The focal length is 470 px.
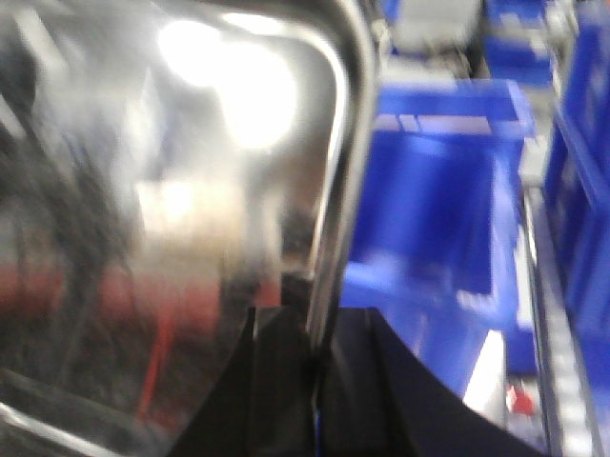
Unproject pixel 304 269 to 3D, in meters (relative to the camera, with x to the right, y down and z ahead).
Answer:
(0.001, 0.017, 0.148)

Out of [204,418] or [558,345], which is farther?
[558,345]

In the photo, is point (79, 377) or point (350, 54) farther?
point (79, 377)

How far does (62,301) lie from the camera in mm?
202

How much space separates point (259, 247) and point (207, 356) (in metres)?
0.051

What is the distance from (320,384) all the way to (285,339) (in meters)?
0.013

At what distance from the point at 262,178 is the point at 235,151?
1.5 centimetres

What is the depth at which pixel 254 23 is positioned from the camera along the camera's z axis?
0.499 ft

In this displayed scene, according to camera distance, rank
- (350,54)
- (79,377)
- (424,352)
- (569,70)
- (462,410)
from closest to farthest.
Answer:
(462,410)
(350,54)
(79,377)
(424,352)
(569,70)

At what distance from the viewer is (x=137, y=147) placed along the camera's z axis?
0.594 feet

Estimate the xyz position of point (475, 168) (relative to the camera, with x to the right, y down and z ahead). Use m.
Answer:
(0.229, -0.063, 0.626)

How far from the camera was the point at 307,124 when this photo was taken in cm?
14.9

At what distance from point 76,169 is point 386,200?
56.0 cm

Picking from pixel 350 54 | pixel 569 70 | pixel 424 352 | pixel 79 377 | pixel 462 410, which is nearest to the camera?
pixel 462 410

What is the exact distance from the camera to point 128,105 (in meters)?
0.180

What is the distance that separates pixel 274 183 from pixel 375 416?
0.302ft

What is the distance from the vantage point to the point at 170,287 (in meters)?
0.189

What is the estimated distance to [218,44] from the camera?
0.520ft

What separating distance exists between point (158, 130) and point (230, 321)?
76 millimetres

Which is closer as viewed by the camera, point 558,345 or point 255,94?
point 255,94

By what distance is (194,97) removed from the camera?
6.61 inches

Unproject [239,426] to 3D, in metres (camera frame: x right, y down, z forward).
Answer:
(-0.010, 0.034, 0.076)

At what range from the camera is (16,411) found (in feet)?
0.713
